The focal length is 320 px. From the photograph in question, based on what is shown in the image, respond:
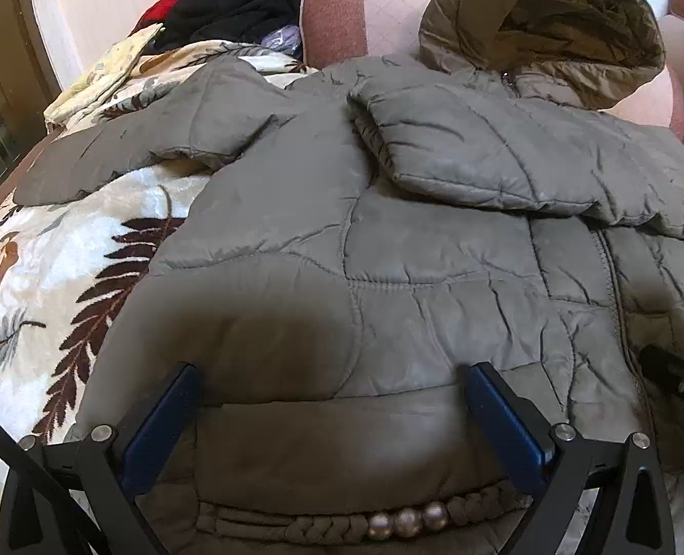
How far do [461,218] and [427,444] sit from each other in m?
0.104

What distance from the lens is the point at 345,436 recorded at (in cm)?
9.6

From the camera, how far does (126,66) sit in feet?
1.269

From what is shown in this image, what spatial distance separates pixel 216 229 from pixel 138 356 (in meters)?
0.072

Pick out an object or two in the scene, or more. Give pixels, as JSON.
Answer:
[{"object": "hood", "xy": [551, 28]}, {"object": "leaf-patterned blanket", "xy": [29, 279]}, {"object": "pink cushion", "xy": [388, 3]}]

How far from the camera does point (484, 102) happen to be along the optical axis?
0.504ft

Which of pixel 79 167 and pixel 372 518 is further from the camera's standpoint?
pixel 79 167

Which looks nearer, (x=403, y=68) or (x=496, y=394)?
(x=496, y=394)

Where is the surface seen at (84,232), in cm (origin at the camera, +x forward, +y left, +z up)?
(15.4, 16.9, 2.9)

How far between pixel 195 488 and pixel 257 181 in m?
0.154

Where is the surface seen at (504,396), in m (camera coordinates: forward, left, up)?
(0.083, -0.050, -0.037)

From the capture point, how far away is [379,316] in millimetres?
121

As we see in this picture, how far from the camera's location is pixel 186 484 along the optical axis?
8.5cm

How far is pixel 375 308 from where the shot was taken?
4.86 inches

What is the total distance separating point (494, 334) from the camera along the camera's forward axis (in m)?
0.114

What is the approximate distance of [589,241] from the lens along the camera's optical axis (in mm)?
144

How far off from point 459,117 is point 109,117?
1.558 ft

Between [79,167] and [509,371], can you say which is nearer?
[509,371]
